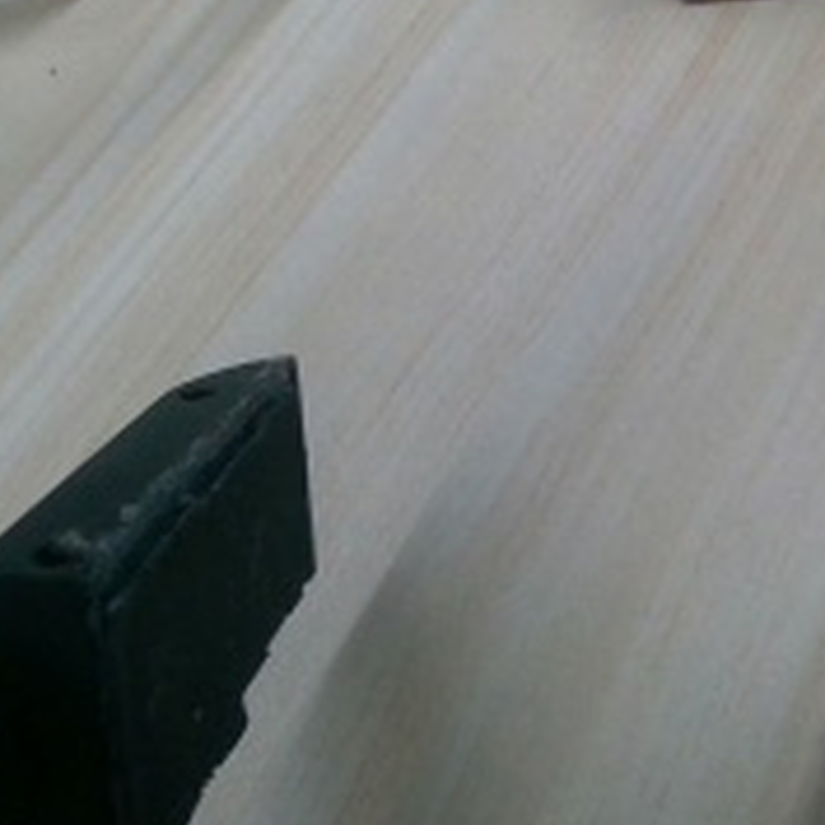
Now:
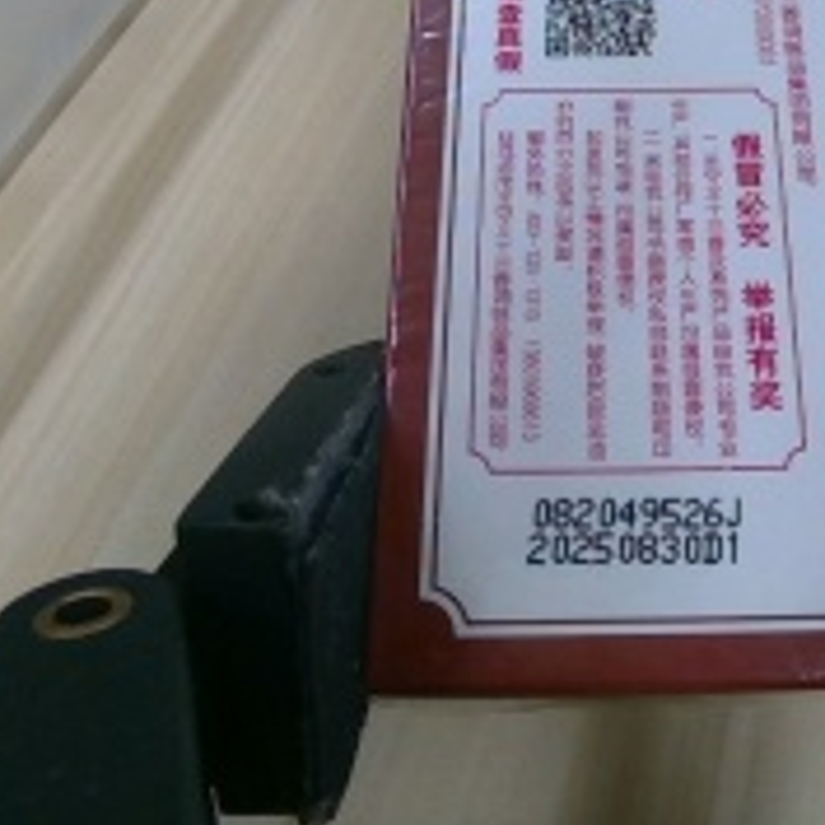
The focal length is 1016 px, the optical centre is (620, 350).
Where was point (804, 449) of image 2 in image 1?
out of view
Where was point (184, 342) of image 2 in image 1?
out of view
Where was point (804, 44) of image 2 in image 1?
out of view
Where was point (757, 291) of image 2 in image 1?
out of view
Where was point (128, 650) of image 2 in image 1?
on the gripper
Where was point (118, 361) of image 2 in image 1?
out of view
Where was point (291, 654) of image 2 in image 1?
on the gripper
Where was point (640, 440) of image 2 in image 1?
out of view
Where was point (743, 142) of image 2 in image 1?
out of view
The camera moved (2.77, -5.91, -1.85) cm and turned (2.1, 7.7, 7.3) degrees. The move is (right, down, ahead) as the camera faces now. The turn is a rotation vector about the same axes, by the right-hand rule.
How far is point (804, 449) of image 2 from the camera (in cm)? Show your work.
In image 1: out of view, so can't triangulate
Depth ~ 8.5 cm
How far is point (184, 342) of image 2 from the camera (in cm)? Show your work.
In image 1: out of view, so can't triangulate
Depth ~ 18.5 cm
